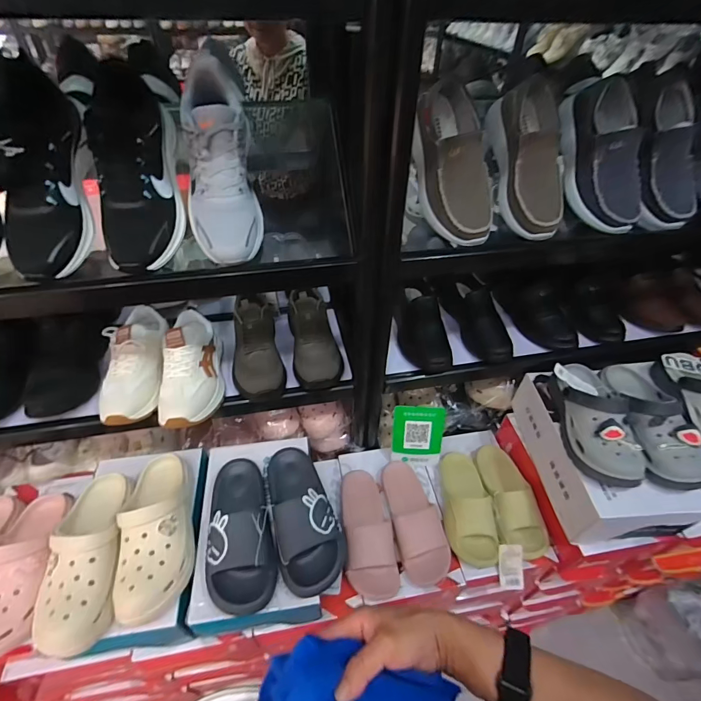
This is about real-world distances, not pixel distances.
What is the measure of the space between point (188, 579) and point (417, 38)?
0.807 meters

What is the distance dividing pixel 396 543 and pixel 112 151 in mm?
793

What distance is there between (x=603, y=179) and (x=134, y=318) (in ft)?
2.963

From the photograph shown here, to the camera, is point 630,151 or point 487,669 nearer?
point 487,669

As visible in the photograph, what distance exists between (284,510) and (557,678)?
0.428 meters

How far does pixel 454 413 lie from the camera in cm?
94.9

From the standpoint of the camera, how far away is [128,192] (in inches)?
20.02

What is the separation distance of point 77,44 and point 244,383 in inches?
24.23

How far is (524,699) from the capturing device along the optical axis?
33.0cm

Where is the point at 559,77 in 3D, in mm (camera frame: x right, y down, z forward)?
(449, -588, 819)

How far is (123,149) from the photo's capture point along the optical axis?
1.610ft

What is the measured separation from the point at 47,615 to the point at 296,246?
0.822m

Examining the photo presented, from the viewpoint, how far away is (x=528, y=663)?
1.135ft

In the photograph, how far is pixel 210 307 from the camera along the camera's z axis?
36.89 inches

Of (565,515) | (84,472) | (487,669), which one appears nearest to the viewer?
(487,669)

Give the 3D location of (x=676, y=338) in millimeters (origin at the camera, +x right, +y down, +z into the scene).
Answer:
(814, -30, 950)

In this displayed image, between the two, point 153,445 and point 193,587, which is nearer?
point 193,587

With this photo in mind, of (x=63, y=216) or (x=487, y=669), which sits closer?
(x=487, y=669)

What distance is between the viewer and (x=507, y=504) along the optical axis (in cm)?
77.3

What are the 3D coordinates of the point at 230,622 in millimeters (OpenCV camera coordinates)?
(-204, 462, 646)

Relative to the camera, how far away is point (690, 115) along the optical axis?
25.69 inches

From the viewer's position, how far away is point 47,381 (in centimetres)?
69.5

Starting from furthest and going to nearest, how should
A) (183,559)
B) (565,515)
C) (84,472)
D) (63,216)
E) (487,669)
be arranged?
(84,472)
(565,515)
(183,559)
(63,216)
(487,669)
